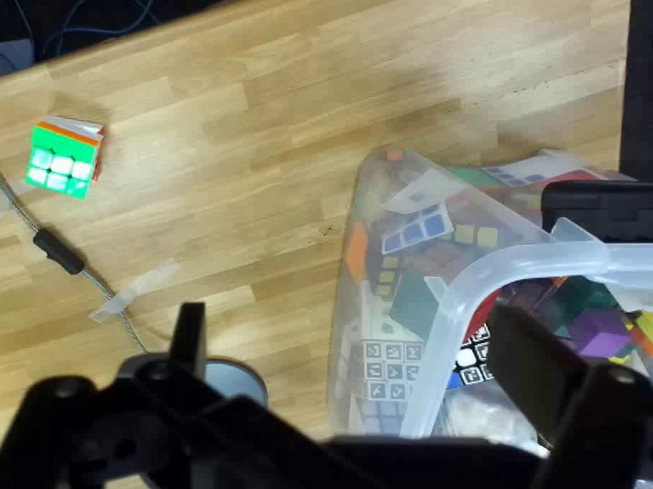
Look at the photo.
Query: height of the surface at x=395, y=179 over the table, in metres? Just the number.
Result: 0.071
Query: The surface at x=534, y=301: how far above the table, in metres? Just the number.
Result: 0.178
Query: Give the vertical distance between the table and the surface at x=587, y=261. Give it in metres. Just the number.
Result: 0.289
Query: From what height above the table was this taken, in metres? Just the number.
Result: 0.529
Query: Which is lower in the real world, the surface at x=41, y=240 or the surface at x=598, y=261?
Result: surface at x=41, y=240
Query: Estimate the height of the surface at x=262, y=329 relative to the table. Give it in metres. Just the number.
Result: 0.000
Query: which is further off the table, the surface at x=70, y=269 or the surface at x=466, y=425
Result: surface at x=466, y=425
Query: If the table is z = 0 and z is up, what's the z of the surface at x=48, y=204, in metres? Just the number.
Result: 0.000
